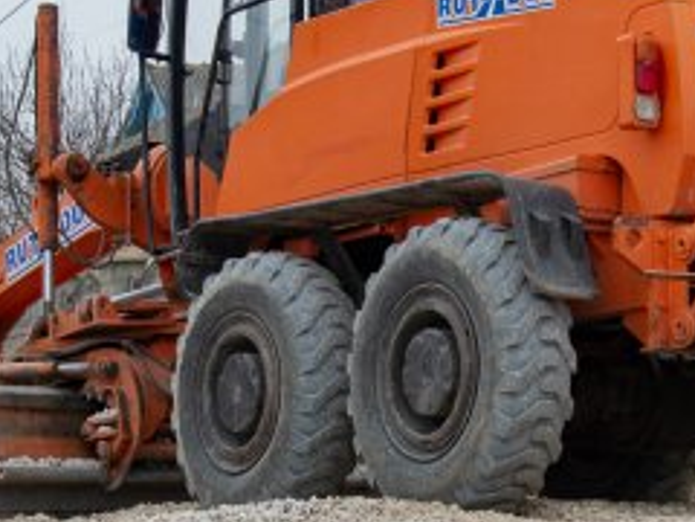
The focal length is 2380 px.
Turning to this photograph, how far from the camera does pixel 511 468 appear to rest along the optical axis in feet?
29.7

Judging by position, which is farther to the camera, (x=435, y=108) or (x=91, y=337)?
(x=91, y=337)

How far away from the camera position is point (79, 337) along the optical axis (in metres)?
12.1

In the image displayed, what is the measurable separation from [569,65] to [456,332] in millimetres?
1175

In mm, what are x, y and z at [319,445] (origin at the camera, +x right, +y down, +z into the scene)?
(-116, 774, 10021)

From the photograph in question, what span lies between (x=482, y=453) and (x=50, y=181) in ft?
12.7

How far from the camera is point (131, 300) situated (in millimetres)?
11803

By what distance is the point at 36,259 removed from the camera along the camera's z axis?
1256cm

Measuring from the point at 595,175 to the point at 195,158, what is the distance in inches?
107

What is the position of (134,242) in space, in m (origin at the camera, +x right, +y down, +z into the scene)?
(-1.09, -0.10, 12.22)

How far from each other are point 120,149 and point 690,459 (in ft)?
11.1

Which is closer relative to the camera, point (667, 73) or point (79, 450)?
point (667, 73)

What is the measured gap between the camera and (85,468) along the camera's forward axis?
38.3 feet

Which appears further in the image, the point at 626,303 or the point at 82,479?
the point at 82,479

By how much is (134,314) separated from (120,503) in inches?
39.5

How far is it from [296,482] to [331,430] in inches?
10.4

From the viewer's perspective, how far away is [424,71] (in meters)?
10.1

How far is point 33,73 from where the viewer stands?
42.8 feet

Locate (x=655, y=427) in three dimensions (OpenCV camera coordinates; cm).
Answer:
(140, 75, 1075)

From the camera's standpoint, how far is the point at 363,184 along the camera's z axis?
10240 mm

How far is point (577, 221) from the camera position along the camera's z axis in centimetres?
924
